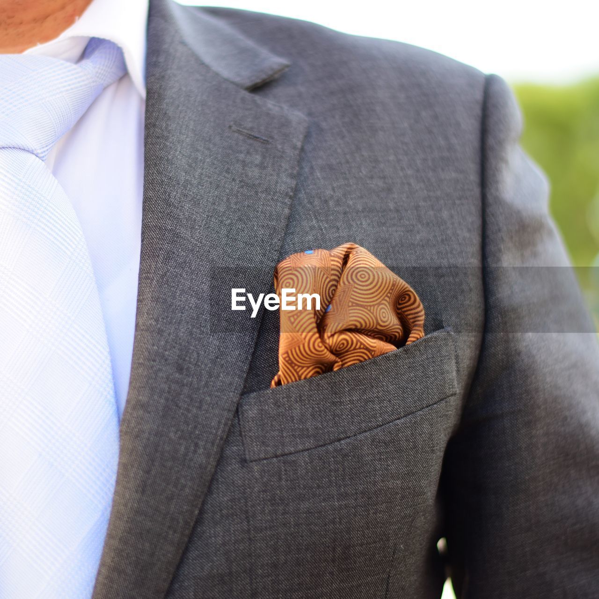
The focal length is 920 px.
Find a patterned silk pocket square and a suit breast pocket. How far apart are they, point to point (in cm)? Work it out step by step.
Patterned silk pocket square: pixel (342, 312), depth ≈ 41.9 cm
Suit breast pocket: pixel (348, 399), depth ≈ 43.4 cm
Difference across the image ≈ 4.1 cm
Depth difference = 43.4 - 41.9 = 1.5 cm
Distance = √(difference across the image² + depth difference²) = √(4.1² + 1.5²) = 4.4 cm
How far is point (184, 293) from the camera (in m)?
0.424
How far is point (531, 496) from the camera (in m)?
0.483
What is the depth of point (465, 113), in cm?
51.6
